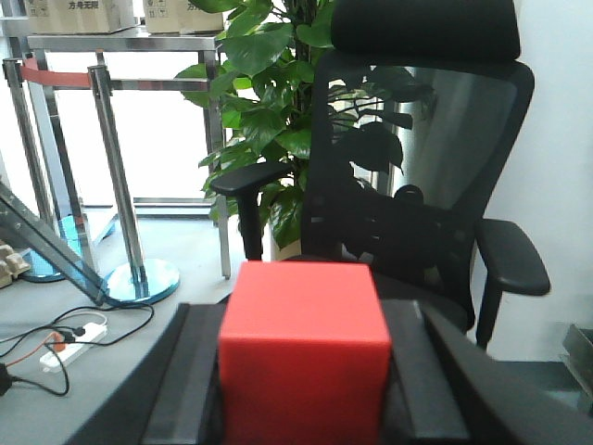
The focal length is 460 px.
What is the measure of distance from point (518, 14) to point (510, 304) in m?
0.705

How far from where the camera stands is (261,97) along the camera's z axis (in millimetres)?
1333

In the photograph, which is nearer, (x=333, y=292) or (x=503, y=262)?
(x=333, y=292)

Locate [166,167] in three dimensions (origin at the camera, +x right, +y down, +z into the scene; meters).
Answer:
(-0.671, -0.197, 2.369)

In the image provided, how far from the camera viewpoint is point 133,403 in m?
0.078

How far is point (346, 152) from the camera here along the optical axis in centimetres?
110.6

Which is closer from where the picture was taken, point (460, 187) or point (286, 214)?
point (460, 187)

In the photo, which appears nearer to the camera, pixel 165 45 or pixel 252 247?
pixel 252 247

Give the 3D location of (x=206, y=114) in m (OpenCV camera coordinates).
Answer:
(-0.417, -0.421, 2.119)

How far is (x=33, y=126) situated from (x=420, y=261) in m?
1.645

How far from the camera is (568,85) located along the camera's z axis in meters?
0.977

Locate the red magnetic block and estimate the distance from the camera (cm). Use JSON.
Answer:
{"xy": [304, 347], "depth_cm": 8.0}

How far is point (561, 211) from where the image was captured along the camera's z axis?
1.082m

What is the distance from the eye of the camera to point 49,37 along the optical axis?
152.6 cm

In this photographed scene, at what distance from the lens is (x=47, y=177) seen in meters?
1.936

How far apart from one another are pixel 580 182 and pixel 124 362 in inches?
55.23

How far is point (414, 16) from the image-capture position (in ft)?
3.092

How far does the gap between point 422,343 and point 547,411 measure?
2.7 centimetres
